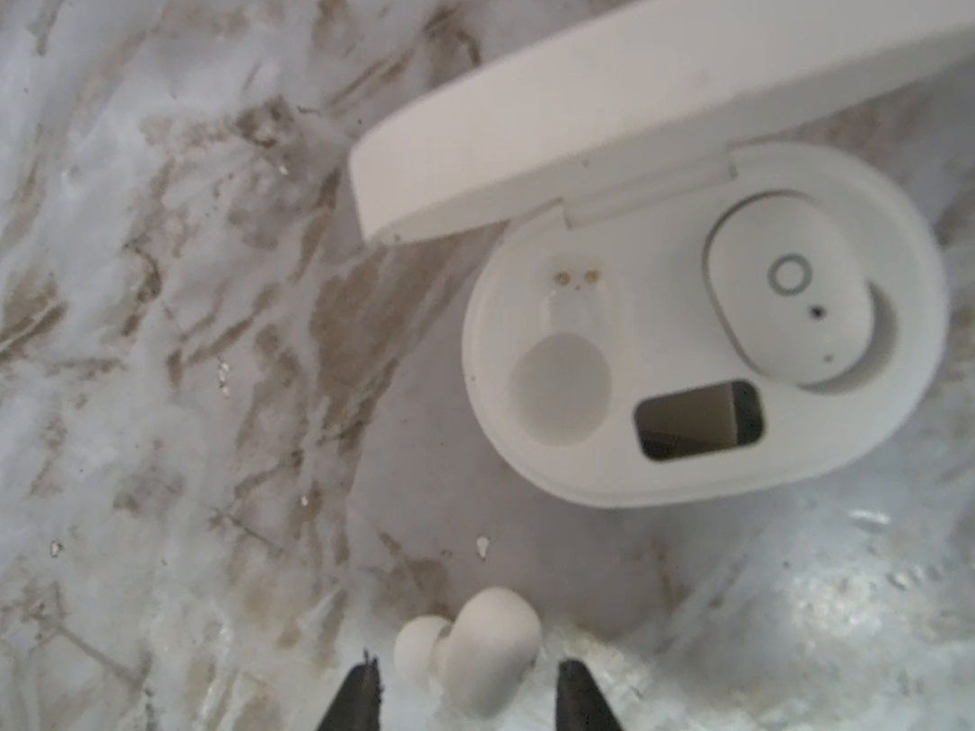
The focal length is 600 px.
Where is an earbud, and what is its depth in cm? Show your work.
Pixel: (789, 288)
Edge pixels: (746, 202), (833, 377)
Apparent size = √((833 - 746)² + (377 - 202)²) = 195 px
True size ≈ 2.2 cm
Depth = focal length · true size / apparent size = 600 · 2.2 / 195 = 6.8 cm
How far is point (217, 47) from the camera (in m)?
0.109
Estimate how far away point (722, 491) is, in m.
0.080
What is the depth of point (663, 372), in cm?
7.8
